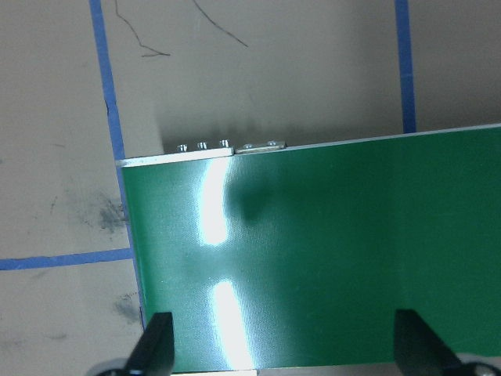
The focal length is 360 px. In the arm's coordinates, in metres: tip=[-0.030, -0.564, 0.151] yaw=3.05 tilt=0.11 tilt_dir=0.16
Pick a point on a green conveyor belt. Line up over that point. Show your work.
Green conveyor belt: at (352, 250)
Going straight down, the gripper lands at: (284, 258)
Offset right in the image ≈ 0.046 m
Offset up in the image ≈ 0.006 m
Image right, in the arm's axes = (cos(yaw), sin(yaw)) = (cos(3.05), sin(3.05)) = (-0.996, 0.091)
Image up, in the arm's axes = (-sin(yaw), cos(yaw)) = (-0.091, -0.996)
Move = offset right * image right + offset up * image up = 0.046 * (-0.996, 0.091) + 0.006 * (-0.091, -0.996) = (-0.046, -0.002) m
Target = tip + move = (-0.030, -0.564) + (-0.046, -0.002) = (-0.076, -0.566) m
Length of the move = sqrt((-0.046)^2 + (-0.002)^2) = 0.046 m
Lined up already (within 0.02 m)? 0.046 >= 0.02, so no
